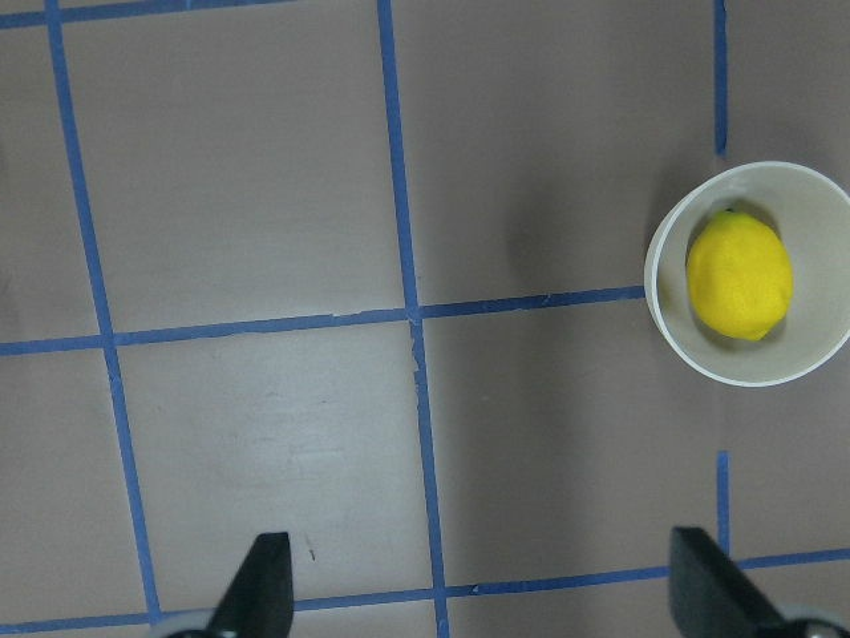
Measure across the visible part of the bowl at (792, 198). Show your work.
Physical size ≈ 14.9 cm
Edges: (747, 164), (747, 386)
Size in pixels = 386 − 164 = 222 px
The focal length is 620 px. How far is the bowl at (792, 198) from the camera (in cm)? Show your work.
Distance = focal length × physical size / size in pixels = 620 × 14.9 / 222 = 41.6 cm
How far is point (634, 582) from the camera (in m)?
0.519
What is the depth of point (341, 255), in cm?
47.2
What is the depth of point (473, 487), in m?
0.503
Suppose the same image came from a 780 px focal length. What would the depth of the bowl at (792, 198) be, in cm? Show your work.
Distance = focal length × physical size / size in pixels = 780 × 14.9 / 222 = 52.4 cm
